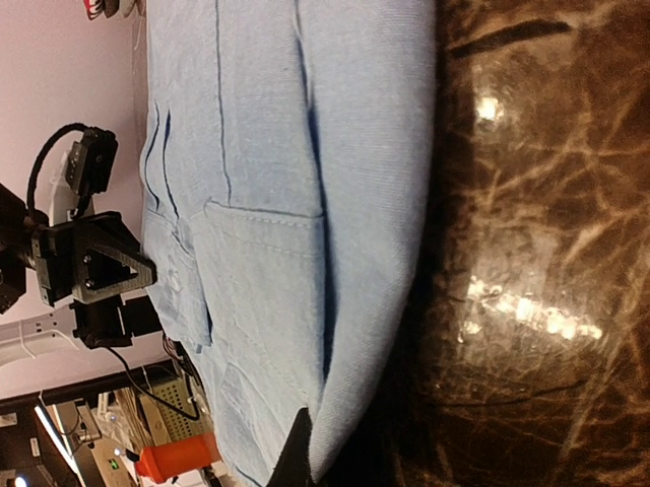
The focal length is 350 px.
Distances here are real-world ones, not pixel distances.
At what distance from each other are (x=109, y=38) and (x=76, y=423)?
3.123ft

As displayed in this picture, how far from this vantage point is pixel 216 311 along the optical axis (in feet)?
0.503

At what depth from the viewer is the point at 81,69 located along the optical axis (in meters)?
0.524

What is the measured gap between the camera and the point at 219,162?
0.348ft

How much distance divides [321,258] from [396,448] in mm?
48

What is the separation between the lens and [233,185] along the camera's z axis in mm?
99

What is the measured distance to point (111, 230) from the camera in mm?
260

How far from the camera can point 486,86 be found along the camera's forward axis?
3.8 cm

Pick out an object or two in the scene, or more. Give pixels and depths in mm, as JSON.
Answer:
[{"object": "cloth", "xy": [284, 152], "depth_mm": 72}]

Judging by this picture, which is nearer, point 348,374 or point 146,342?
point 348,374

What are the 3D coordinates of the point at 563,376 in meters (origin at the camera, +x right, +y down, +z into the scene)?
(0.032, 0.017, 0.035)

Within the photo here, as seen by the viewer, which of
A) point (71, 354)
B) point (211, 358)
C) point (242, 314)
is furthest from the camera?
point (71, 354)

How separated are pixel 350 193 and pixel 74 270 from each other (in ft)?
0.923

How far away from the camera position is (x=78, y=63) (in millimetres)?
517

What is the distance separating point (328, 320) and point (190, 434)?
0.968 metres

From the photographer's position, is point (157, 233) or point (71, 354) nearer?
point (157, 233)

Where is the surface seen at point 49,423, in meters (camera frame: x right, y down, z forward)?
(-3.046, 2.050, 2.789)

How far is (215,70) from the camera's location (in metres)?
0.099
